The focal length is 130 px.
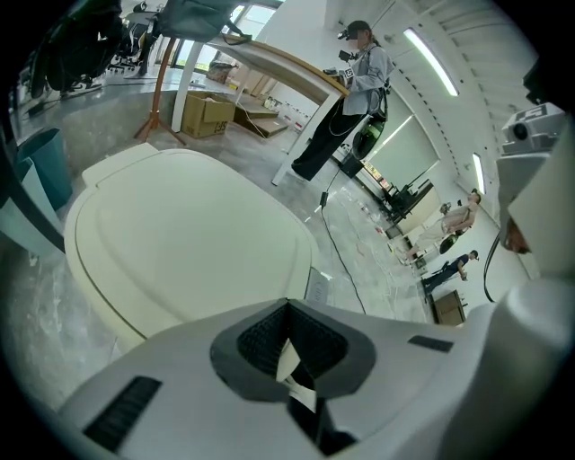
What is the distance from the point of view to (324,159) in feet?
3.546

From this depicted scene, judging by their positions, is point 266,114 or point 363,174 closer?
point 266,114

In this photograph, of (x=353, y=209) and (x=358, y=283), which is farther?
(x=353, y=209)

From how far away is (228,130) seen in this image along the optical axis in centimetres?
115.4

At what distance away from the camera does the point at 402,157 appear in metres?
2.625

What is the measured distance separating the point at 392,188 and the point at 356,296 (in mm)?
3757

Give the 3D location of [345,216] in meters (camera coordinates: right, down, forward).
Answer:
(0.638, -0.165, 1.396)

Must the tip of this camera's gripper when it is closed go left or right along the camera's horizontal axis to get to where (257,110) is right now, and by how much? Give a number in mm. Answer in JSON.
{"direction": "left", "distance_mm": 448}

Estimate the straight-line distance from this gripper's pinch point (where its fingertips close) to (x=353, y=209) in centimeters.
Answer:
184.8

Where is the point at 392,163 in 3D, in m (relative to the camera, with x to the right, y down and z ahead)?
(2.762, -1.793, 2.794)

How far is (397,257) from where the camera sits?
1719mm

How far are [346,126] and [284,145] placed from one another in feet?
3.447

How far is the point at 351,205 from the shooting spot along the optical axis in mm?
1750

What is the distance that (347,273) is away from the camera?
867 mm

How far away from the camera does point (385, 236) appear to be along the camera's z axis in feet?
6.299

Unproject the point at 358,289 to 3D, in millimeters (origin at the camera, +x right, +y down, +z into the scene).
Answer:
(496, 408, 836)

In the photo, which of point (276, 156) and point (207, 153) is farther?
point (276, 156)

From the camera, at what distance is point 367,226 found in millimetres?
1622

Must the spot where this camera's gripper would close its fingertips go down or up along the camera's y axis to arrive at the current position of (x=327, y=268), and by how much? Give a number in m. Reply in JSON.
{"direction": "down", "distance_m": 0.173}

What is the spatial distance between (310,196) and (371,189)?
120.99 inches

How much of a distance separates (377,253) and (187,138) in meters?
2.097

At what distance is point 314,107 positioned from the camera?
2290 mm

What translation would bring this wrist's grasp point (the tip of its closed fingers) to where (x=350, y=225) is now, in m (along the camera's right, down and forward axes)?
(0.658, -0.109, 1.216)

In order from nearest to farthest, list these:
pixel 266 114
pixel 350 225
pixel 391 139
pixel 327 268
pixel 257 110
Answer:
pixel 327 268 < pixel 350 225 < pixel 257 110 < pixel 266 114 < pixel 391 139

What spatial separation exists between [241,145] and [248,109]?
88.4cm

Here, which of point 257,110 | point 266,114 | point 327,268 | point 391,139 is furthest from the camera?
point 391,139

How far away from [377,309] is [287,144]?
2.245m
